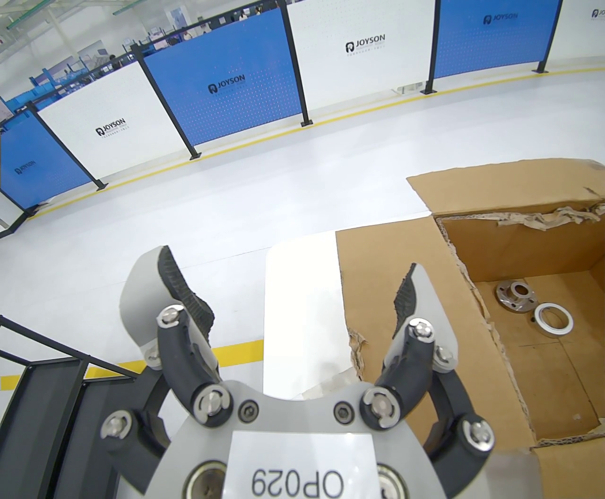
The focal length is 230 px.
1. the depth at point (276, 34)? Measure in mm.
2061 mm
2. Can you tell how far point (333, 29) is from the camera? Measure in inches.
81.1 in
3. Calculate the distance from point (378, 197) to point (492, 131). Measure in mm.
1302 mm
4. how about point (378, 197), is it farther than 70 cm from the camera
Yes
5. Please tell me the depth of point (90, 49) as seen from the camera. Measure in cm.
228.9 cm
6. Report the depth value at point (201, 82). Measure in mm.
2278 mm
